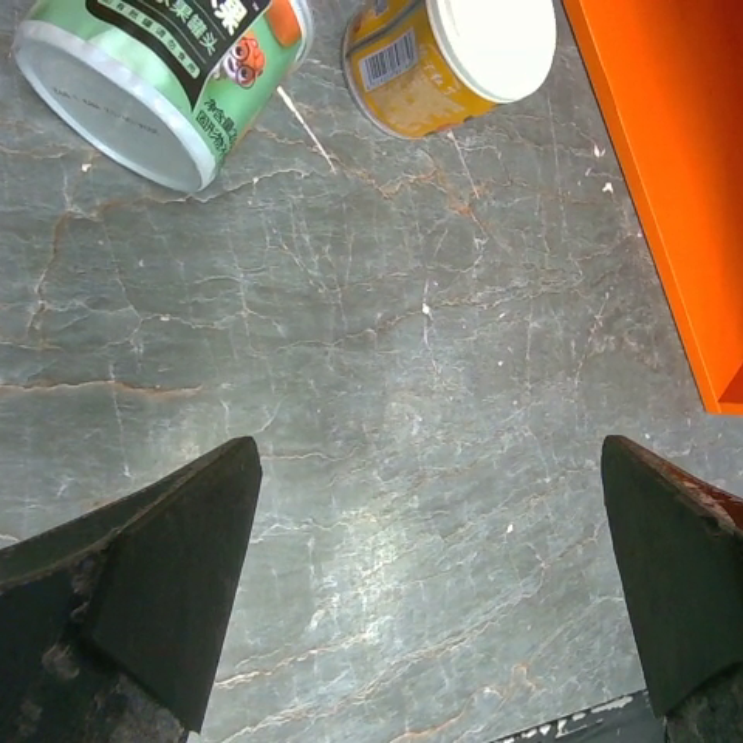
What forward advance puts the fingertips level with the can @ (429, 65)? (Unit: inches) No need to be exact.
7

